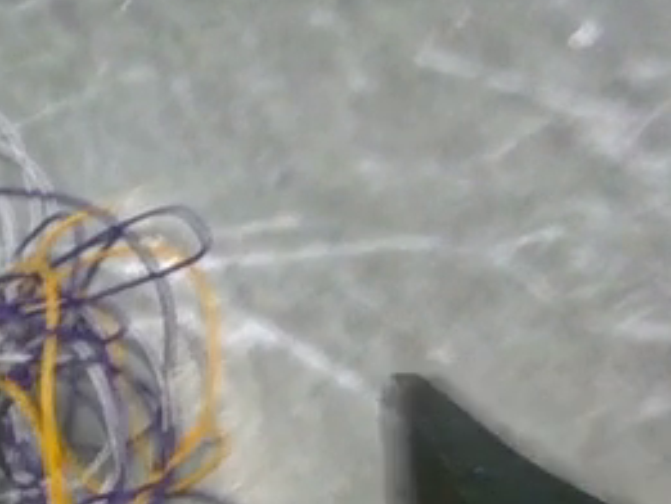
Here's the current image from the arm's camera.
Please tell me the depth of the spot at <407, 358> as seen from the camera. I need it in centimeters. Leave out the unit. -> 35.5
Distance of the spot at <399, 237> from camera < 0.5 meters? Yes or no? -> Yes.
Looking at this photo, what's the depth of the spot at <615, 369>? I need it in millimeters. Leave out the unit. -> 363
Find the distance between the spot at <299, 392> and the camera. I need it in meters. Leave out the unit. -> 0.345
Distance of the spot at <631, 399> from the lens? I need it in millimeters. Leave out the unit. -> 360
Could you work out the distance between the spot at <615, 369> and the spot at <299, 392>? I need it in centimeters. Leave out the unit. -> 11.1
